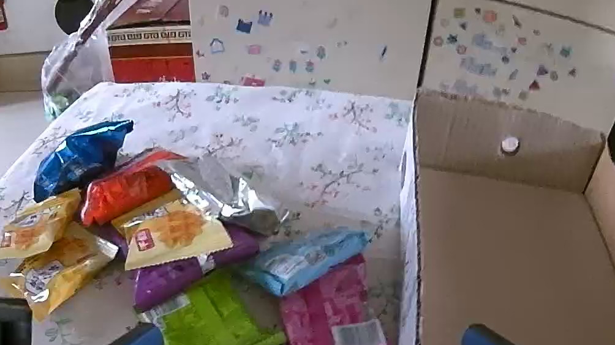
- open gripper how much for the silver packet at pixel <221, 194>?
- 1.4 in
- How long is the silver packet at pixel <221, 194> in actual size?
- 3.7 in
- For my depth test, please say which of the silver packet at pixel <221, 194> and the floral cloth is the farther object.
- the floral cloth
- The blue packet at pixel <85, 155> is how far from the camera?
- 13.7 in
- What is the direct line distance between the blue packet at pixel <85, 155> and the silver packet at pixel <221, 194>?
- 5.9 in
